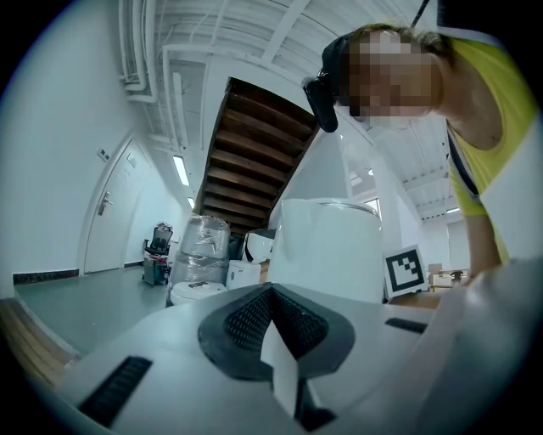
> Check if the spot at pixel column 304, row 106 is closer to camera than the spot at pixel column 234, row 165.
A. No
B. Yes
B
> Check if the spot at pixel column 261, row 217 is closer to camera than the spot at pixel column 207, row 234.
A. Yes
B. No
B
> Check if the spot at pixel column 364, row 158 is closer to camera than the spot at pixel column 206, row 106.
A. No
B. Yes
A
